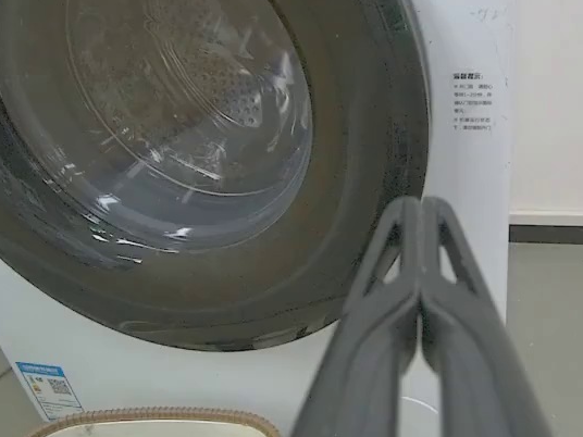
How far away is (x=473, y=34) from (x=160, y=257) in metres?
0.363

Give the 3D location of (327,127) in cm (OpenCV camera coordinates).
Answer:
(2.7, -6.9, 40.5)

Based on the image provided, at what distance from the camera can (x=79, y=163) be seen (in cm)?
58.3

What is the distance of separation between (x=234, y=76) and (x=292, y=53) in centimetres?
6.8

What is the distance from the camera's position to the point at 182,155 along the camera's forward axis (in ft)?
1.814

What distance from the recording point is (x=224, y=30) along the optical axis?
463 mm

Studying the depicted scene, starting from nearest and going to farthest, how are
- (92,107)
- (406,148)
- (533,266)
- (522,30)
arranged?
(406,148)
(92,107)
(522,30)
(533,266)

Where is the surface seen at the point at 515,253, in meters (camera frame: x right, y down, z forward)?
(0.420, 0.071, 0.956)

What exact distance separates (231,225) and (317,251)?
12.2 cm

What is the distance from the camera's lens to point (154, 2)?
470mm

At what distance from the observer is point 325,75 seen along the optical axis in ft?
1.254

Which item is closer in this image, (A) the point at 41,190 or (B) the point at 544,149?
(A) the point at 41,190

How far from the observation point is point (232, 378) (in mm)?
633

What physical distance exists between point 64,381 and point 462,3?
0.651 meters

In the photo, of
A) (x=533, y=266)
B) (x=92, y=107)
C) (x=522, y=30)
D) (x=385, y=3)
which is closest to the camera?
(x=385, y=3)

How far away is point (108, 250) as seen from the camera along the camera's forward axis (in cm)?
56.8

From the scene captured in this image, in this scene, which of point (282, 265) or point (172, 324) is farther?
point (172, 324)

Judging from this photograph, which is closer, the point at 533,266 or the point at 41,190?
the point at 41,190

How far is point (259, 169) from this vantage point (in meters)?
0.522

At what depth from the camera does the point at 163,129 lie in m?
0.546

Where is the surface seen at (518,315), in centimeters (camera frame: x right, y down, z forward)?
(36.3, 16.2, 81.6)

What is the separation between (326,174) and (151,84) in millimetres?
206

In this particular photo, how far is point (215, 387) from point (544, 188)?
631 millimetres
